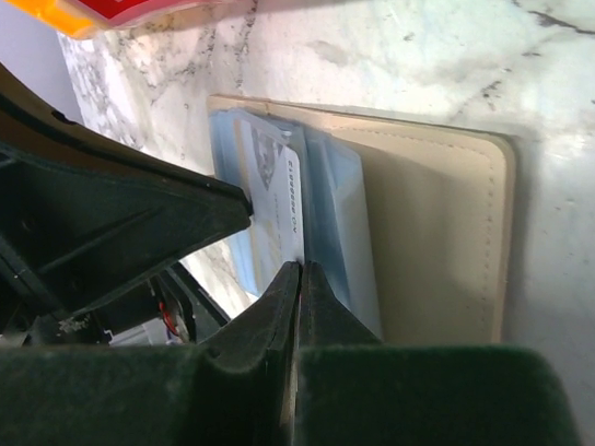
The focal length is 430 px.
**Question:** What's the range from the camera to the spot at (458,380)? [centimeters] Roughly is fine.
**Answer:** 3 centimeters.

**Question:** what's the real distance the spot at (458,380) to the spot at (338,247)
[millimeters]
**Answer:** 101 millimeters.

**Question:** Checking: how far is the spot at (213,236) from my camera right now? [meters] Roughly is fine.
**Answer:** 0.18 meters.

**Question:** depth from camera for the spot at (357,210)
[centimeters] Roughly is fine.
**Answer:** 13 centimeters.

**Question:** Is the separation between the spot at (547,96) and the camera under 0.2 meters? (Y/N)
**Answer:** Y.

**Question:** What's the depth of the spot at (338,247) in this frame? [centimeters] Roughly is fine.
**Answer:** 13 centimeters.

